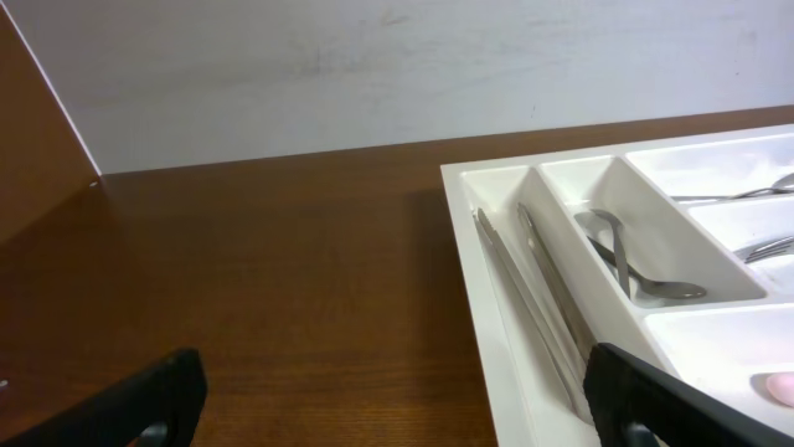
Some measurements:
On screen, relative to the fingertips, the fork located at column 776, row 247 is higher.
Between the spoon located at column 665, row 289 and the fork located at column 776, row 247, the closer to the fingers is the spoon.
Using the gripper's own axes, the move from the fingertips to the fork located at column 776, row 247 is 0.300 m right, 0.083 m down and 0.206 m forward.
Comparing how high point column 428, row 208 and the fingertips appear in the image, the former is higher.
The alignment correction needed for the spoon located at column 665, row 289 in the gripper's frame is 0.203 m right and 0.106 m down.
